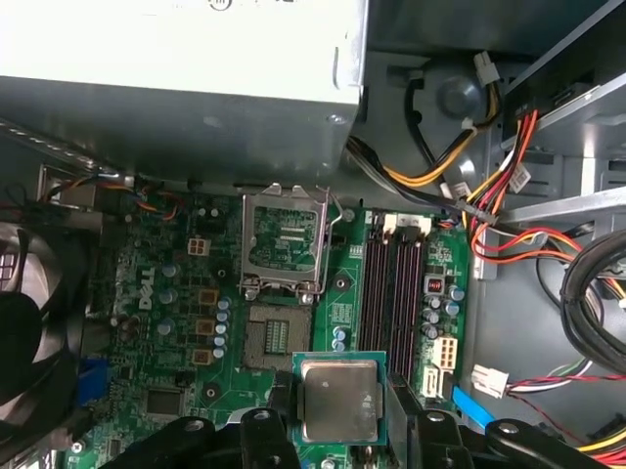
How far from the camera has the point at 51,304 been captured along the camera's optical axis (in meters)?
0.179

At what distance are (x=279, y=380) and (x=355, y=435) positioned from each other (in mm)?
42

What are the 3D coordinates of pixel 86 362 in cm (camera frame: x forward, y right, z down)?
(23.5, -13.9, 7.5)

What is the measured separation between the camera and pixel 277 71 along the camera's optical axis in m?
0.105

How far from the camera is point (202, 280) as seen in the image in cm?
24.3

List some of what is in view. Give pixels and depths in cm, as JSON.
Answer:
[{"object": "cpu", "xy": [338, 396], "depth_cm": 15.3}, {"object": "motherboard", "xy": [344, 314], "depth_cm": 24.4}]

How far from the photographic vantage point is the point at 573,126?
0.666 feet

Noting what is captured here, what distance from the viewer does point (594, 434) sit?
26.1cm

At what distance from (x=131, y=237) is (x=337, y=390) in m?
0.165

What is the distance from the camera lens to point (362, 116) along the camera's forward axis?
0.258m

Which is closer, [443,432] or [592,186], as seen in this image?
[443,432]

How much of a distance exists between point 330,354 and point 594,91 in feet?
0.541

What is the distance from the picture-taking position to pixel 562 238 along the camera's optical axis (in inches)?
8.72

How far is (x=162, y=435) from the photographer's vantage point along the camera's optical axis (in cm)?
9.7

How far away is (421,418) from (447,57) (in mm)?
236

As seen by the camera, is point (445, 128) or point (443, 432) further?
point (445, 128)

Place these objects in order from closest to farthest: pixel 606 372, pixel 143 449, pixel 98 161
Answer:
pixel 143 449, pixel 98 161, pixel 606 372

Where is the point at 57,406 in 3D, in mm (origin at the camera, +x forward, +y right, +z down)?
(177, -119, 78)
